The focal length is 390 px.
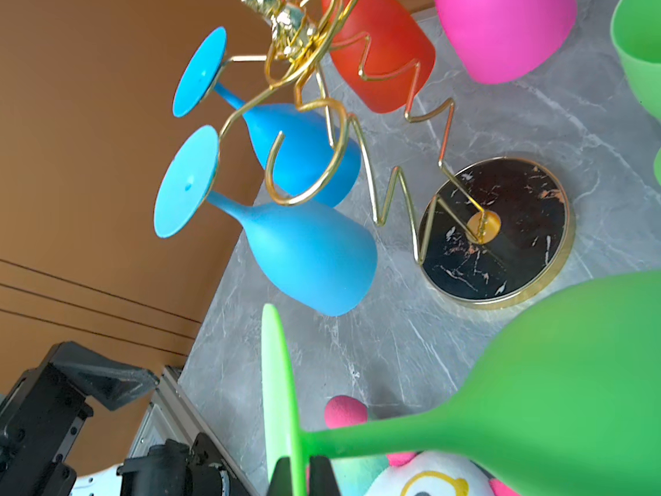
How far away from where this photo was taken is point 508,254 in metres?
0.396

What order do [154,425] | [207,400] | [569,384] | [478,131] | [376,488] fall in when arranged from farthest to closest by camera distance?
1. [154,425]
2. [207,400]
3. [478,131]
4. [376,488]
5. [569,384]

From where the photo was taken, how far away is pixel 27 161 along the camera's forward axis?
0.592 m

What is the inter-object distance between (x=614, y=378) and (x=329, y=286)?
222 millimetres

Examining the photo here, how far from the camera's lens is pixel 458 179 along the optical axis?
0.465 meters

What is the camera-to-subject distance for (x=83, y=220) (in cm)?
65.7

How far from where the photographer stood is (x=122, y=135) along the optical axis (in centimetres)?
67.4

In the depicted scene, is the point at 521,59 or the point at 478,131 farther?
the point at 478,131

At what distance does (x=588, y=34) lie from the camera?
1.469 ft

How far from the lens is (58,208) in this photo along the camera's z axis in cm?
63.0

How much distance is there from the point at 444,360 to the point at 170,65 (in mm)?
659

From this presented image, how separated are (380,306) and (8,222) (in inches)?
23.25

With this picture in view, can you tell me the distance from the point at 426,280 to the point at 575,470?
1.212 feet

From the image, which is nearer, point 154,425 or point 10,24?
point 10,24

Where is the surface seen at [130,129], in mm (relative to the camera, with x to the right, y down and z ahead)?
(-360, -199, 682)

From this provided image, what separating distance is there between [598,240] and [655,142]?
0.305ft

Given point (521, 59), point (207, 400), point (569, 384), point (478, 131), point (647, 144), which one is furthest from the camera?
point (207, 400)

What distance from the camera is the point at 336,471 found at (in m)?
0.389

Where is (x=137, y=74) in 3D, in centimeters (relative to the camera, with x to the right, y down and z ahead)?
(-34.3, -28.6, 67.4)

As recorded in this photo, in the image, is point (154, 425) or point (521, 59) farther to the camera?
point (154, 425)

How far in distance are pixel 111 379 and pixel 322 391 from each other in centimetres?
28.0

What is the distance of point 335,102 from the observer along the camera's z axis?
0.867ft

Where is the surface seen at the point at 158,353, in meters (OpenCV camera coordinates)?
(-0.360, 0.205, 0.791)
